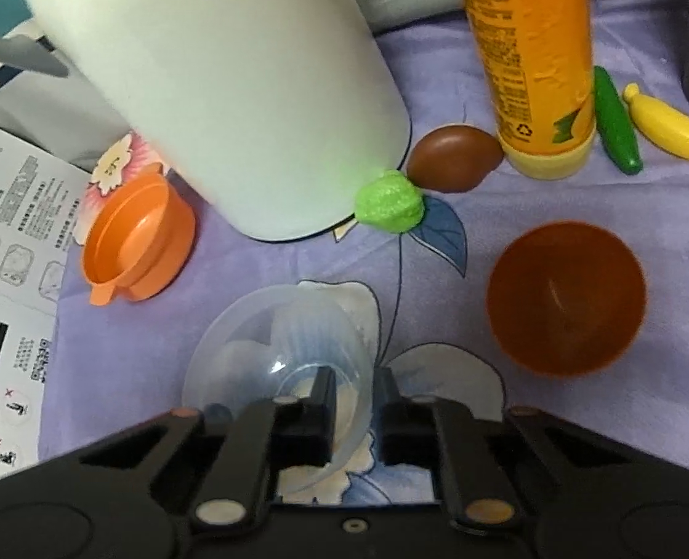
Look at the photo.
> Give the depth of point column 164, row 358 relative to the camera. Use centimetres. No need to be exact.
28 centimetres
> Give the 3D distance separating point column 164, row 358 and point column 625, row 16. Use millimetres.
394 millimetres
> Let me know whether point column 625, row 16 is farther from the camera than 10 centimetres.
yes
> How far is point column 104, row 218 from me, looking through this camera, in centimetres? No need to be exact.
33 centimetres
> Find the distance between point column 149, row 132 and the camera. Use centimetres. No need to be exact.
21 centimetres
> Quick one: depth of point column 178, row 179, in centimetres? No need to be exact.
35 centimetres
